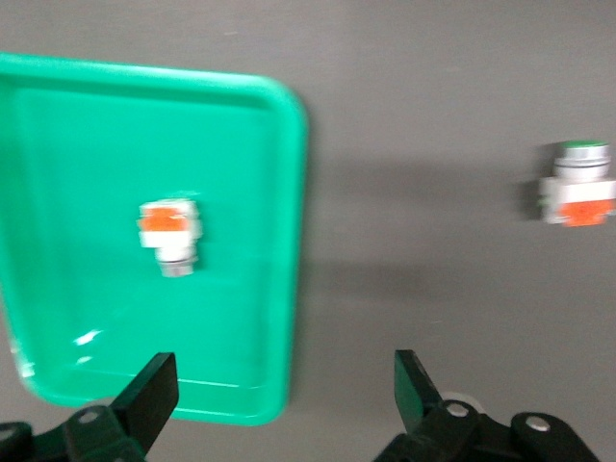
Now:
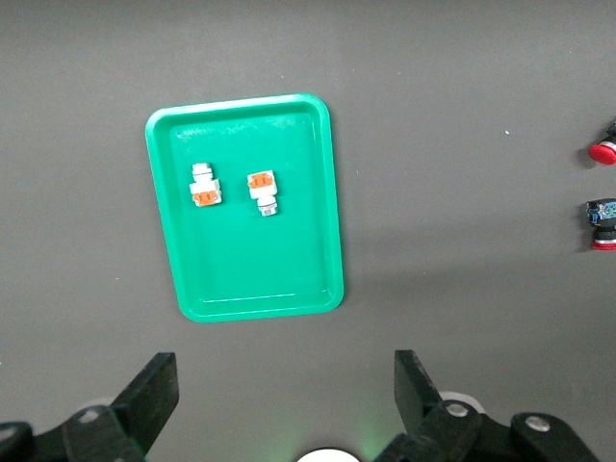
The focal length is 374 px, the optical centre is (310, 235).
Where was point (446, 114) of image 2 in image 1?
[515, 160]
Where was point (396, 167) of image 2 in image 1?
[406, 233]
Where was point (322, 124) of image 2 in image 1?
[291, 144]
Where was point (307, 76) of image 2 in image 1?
[277, 41]
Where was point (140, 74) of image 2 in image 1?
out of view
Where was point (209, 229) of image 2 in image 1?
[82, 271]
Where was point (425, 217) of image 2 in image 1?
[437, 316]
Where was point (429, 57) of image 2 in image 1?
[515, 48]
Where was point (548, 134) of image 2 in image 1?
out of view
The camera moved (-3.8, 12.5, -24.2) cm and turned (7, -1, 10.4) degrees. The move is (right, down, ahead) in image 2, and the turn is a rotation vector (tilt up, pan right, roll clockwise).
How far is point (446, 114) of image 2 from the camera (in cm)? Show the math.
In image 1: (515, 160)
Lens distortion: small
With the camera's turn undone = (515, 160) rotated by (-7, 1, -10.4) degrees = (506, 170)
Shift in x = 506 - 446 = 60 px
Pixels from centre = 506 - 310 = 196 px
Depth = (focal length * move right - pixels from centre * move ahead) / shift = (374 * (-3.8) - 196 * (-24.2)) / 60 = (-1421.2 - (-4743.2)) / 60 = 3322 / 60 = 55.4 cm
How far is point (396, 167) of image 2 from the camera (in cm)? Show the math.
In image 1: (406, 233)
Lens distortion: small
With the camera's turn undone = (406, 233) rotated by (-7, 1, -10.4) degrees = (416, 261)
Shift in y = 261 - 167 = 94 px
Pixels from centre = 261 - 235 = 26 px
Depth = (focal length * move down - pixels from centre * move ahead) / shift = (374 * 12.5 - 26 * (-24.2)) / 94 = (4675 - (-629.2)) / 94 = 5304.2 / 94 = 56.4 cm
